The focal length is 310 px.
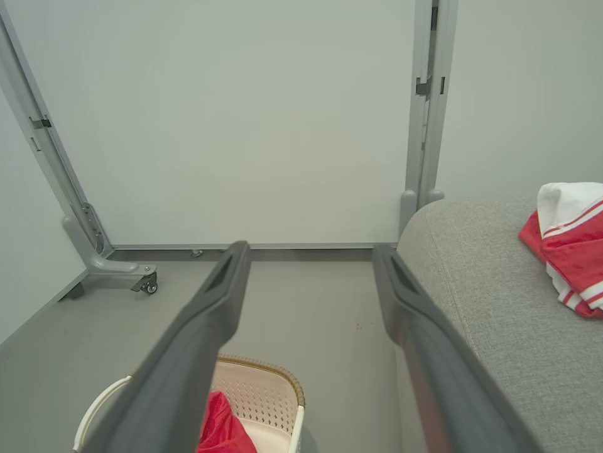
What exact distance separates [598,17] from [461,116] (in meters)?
0.299

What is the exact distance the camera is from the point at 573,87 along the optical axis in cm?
63.3

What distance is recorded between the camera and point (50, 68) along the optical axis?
760mm

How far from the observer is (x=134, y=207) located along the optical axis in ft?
3.104

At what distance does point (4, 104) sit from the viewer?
2.213ft

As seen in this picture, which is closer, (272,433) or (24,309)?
(272,433)

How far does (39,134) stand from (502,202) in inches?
42.89

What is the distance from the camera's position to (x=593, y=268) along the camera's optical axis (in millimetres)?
254

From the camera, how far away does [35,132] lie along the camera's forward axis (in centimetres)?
75.9

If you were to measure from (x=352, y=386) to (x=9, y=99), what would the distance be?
3.296 ft

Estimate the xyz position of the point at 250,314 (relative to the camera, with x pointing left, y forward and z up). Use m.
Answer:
(0.133, 0.794, -0.228)

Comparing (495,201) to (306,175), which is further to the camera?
(306,175)

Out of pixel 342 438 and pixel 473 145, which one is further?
pixel 473 145

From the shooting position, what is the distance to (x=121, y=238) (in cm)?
101.3

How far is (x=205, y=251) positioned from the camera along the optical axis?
1077 mm

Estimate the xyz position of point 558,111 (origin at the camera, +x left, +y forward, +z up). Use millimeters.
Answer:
(-565, 660, 254)

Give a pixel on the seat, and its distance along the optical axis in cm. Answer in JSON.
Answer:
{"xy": [501, 311], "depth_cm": 29.1}

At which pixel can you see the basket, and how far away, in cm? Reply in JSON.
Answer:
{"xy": [222, 430], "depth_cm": 49.8}

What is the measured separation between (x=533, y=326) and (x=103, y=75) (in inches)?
38.54
